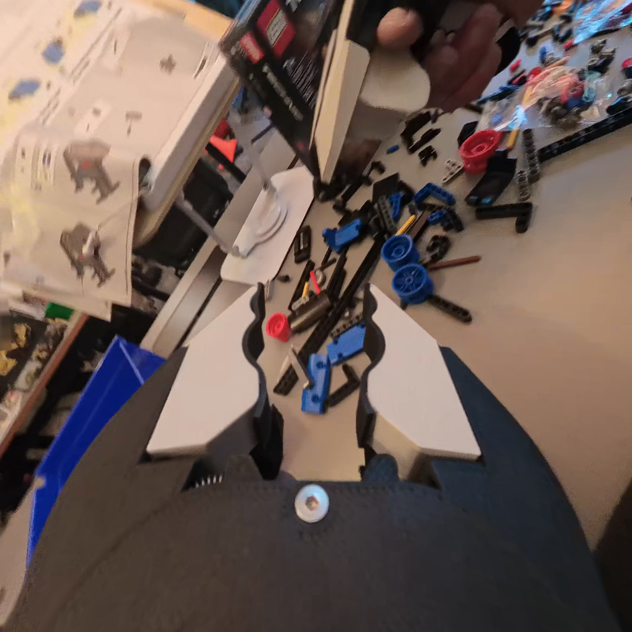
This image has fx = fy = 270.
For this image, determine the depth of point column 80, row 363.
It's about 157.1 cm away.
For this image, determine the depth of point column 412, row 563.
It's about 4.2 cm away.
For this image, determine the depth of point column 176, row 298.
It's about 58.5 cm away.
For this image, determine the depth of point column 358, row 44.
It's about 13.7 cm away.
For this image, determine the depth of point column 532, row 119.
It's about 24.2 cm away.
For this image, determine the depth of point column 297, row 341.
It's about 31.5 cm away.
